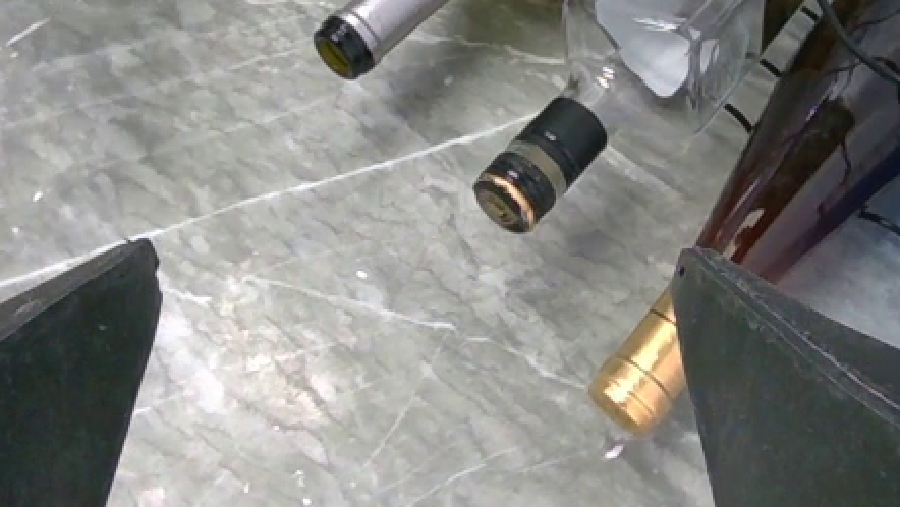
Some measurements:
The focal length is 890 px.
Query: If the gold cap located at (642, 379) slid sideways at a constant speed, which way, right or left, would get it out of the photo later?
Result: Left.
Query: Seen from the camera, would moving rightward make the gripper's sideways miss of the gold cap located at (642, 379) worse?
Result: No.
